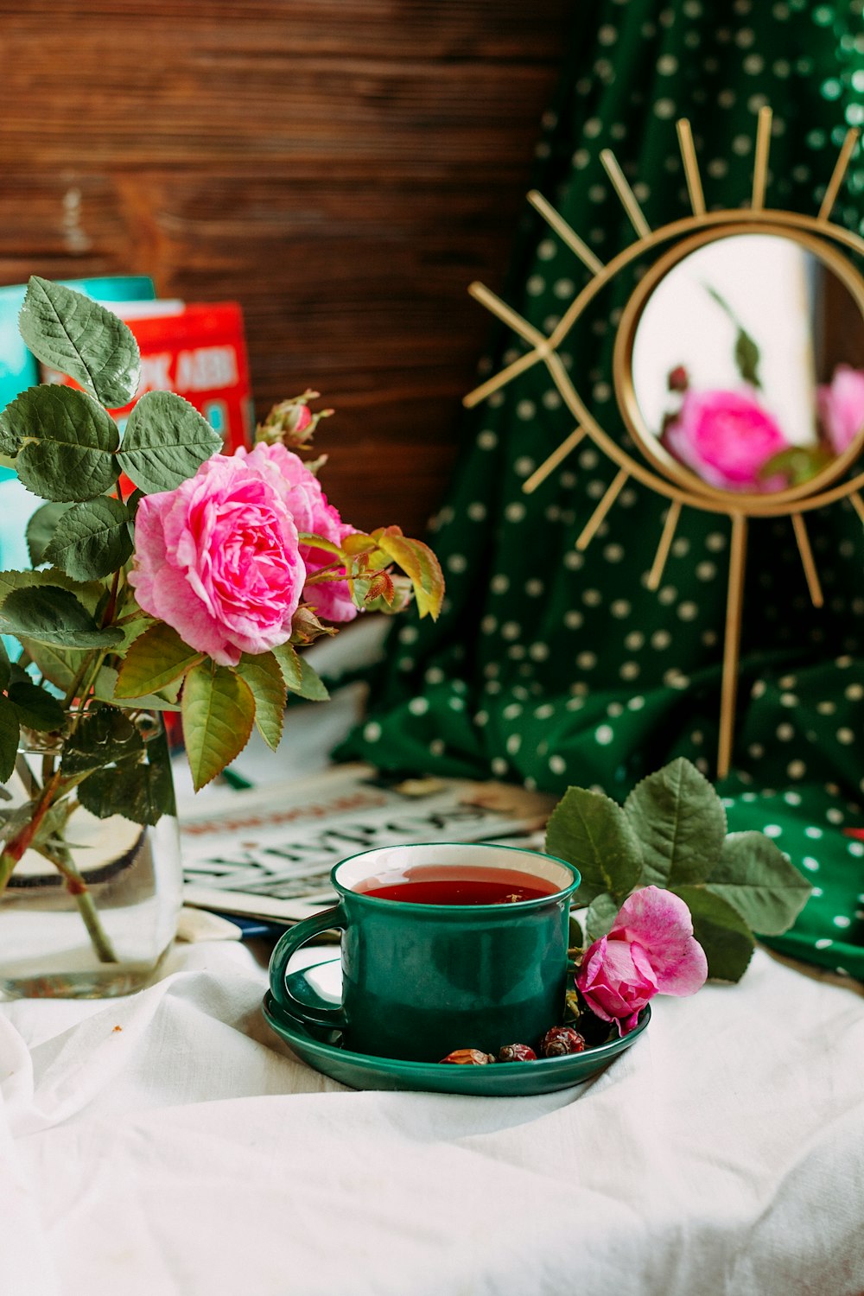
Need to know how long the green ceramic mug at x=441, y=951 is before moving on. Measure in millimeters. Return JSON.
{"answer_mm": 114}

Need to know how long the red tea in mug at x=456, y=886 is before moving on. Measure in millimeters. Return JSON.
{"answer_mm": 81}

Need to know how long the green saucer is before moving on. Measure in millimeters. Return JSON.
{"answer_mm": 127}

The green ceramic mug at x=441, y=951 — depth? Measure in millimeters. Return JSON.
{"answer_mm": 752}

